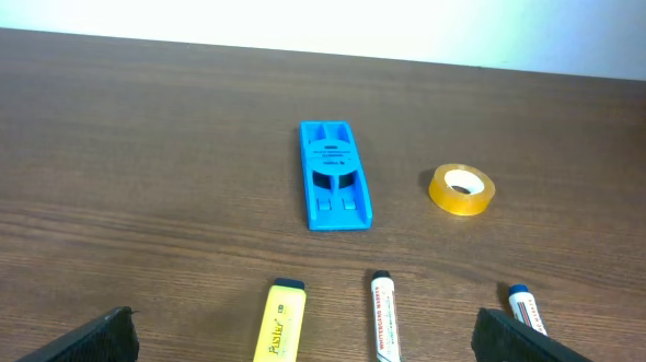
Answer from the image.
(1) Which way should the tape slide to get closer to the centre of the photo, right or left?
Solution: left
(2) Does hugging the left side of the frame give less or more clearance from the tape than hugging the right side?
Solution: more
